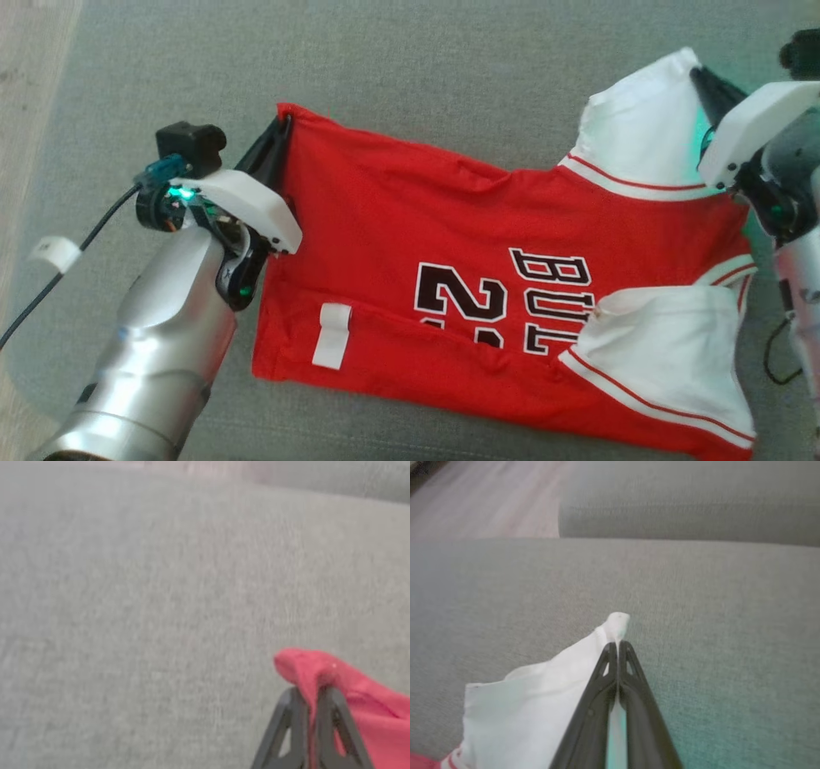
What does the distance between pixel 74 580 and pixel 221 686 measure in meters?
0.09

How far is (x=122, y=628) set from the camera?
18.7 centimetres

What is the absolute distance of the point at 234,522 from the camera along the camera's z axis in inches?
9.81

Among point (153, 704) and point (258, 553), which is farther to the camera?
point (258, 553)

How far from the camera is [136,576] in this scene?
8.34 inches

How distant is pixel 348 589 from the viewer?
206mm

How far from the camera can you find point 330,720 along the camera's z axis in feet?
0.29

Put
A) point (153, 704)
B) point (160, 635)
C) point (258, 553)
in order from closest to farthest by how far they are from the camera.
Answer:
point (153, 704)
point (160, 635)
point (258, 553)

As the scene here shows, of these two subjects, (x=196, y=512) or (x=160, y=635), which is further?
(x=196, y=512)

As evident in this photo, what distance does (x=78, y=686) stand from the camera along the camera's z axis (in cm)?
16.6

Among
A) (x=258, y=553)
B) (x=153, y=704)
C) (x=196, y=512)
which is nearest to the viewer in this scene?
(x=153, y=704)

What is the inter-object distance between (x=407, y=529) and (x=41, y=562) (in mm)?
201

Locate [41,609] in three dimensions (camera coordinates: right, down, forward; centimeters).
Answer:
(-6.4, -0.2, 19.7)

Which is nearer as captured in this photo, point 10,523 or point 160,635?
point 160,635

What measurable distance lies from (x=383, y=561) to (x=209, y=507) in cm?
10.3

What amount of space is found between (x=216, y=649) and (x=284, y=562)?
0.231 ft

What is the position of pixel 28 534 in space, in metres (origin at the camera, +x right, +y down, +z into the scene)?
(-0.082, -0.037, 0.237)

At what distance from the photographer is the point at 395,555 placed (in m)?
0.23

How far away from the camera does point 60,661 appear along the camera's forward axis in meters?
0.17

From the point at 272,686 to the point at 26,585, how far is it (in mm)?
115

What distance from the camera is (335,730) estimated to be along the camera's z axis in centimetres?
8.8

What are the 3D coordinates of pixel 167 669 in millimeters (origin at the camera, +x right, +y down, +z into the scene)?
(-14, 21, 170)

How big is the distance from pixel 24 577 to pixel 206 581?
7.7 cm
